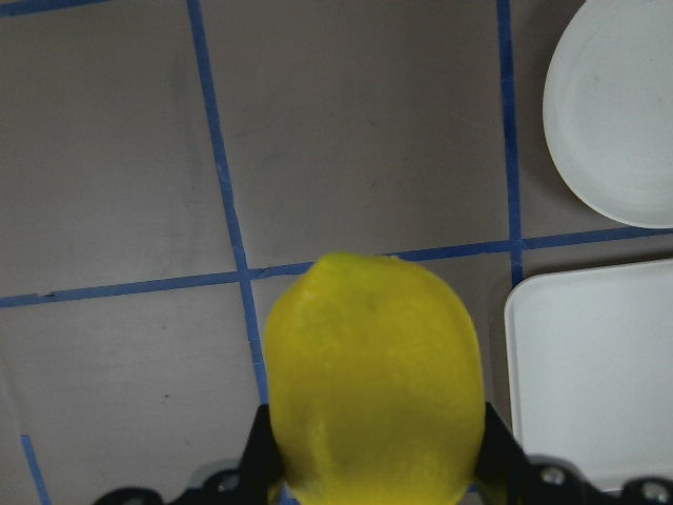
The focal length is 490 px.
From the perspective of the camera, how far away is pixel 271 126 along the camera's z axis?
15.72 inches

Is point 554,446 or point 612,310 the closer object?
point 612,310

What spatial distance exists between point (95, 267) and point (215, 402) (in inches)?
6.54

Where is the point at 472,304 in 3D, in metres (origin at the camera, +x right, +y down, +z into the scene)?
(0.115, 0.049, 0.431)

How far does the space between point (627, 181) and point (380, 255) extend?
0.690 ft

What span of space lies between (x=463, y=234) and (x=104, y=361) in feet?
1.150

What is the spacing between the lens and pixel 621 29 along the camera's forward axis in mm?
369

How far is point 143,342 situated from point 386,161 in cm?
27.6

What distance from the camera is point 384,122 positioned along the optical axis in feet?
1.297

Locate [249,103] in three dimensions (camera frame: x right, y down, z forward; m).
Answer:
(-0.076, -0.118, 0.395)

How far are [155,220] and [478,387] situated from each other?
0.355m

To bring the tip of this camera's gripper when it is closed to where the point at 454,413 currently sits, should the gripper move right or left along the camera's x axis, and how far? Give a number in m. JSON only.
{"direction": "right", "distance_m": 0.018}

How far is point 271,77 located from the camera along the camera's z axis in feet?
1.278

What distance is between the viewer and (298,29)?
380mm

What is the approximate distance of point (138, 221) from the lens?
1.387ft

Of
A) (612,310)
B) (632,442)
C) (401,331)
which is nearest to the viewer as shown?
(401,331)

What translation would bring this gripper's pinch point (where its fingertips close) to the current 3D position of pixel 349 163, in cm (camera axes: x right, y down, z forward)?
(-0.5, -13.1, 24.5)

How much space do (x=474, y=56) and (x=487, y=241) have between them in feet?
0.494

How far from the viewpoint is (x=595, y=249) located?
41.6cm

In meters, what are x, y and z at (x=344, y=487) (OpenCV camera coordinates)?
(0.000, 0.062, 0.125)

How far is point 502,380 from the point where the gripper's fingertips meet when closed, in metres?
0.325

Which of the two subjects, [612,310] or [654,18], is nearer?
[654,18]

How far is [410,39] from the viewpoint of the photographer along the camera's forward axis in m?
0.379

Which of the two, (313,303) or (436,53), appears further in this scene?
(436,53)

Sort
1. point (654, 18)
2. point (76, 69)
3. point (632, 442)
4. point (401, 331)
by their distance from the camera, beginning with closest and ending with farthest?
point (401, 331)
point (654, 18)
point (76, 69)
point (632, 442)

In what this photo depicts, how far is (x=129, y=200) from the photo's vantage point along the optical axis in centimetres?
41.8

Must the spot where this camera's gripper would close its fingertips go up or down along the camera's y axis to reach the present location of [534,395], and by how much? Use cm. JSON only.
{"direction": "down", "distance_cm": 7.5}
